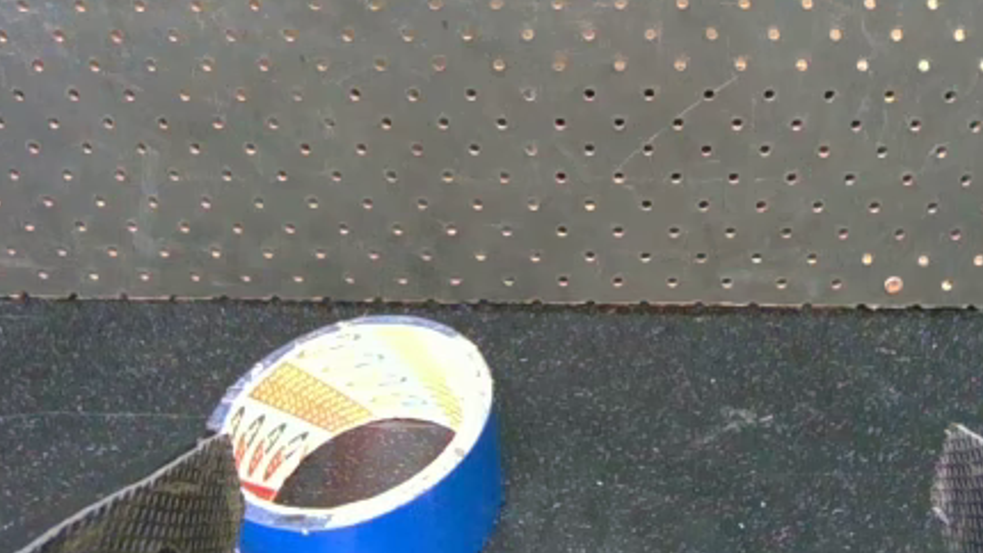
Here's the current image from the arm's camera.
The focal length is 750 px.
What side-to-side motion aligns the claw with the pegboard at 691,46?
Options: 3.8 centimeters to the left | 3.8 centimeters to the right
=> 3.8 centimeters to the right
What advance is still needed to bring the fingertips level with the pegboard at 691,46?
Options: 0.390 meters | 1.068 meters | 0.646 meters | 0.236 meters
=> 0.236 meters
